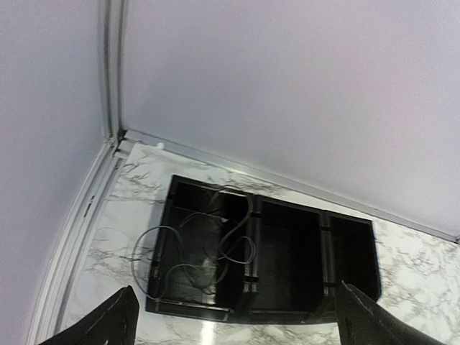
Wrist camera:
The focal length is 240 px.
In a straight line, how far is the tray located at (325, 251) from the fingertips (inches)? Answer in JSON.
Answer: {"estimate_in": 11.1}
